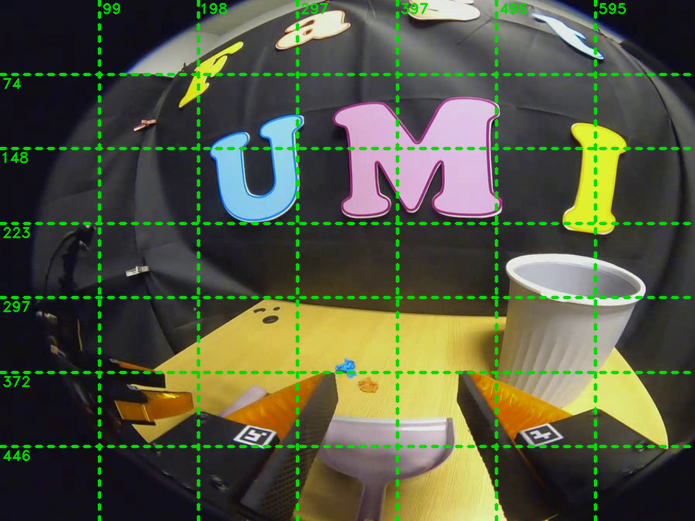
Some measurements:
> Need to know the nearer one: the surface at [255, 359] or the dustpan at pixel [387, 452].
dustpan at pixel [387, 452]
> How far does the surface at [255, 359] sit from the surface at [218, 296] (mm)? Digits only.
387
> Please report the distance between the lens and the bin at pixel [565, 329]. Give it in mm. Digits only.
184
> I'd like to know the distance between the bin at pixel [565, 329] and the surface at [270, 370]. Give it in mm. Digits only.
545
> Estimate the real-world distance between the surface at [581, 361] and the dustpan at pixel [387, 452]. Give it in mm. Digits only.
302
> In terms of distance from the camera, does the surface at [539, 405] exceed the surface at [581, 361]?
no
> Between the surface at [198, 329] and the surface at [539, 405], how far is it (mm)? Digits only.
1028
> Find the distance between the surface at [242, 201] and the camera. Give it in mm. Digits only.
633
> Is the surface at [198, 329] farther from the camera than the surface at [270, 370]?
yes
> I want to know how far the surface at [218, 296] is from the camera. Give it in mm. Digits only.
798
